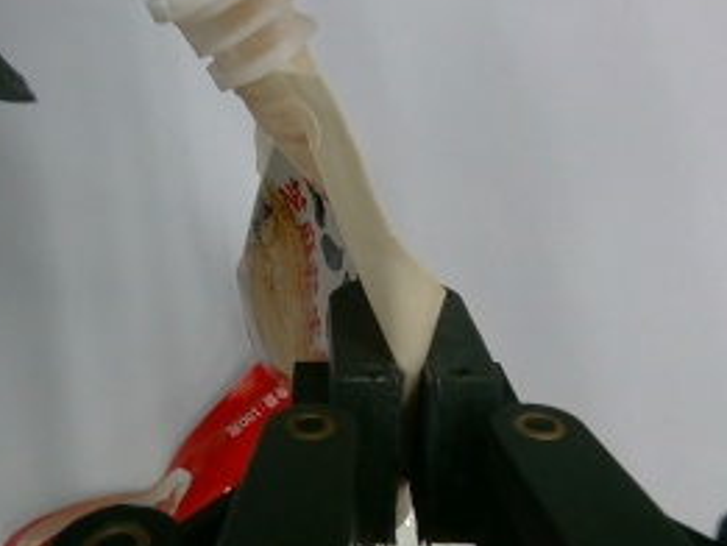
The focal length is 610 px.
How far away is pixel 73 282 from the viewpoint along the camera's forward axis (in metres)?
0.267

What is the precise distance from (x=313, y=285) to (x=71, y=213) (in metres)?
0.193

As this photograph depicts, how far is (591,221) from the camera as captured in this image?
32.5cm

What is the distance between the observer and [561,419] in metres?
0.074

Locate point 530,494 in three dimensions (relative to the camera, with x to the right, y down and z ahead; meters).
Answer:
(0.017, 0.022, 0.061)

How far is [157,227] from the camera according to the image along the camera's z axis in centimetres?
27.9

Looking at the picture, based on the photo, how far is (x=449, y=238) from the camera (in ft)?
1.008

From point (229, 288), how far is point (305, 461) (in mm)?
225

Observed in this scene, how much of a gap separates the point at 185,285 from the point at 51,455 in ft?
0.304

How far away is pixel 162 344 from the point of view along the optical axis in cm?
27.0

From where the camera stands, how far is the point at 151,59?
293 millimetres

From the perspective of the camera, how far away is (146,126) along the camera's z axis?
28.7 centimetres

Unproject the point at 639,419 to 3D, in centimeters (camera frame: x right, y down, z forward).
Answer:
(13.9, 7.4, 31.0)

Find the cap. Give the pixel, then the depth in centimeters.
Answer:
(215, 4), 8.0 centimeters

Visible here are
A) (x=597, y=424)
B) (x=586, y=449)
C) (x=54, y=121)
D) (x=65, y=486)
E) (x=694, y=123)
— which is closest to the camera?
(x=586, y=449)

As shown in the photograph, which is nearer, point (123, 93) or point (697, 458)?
point (123, 93)
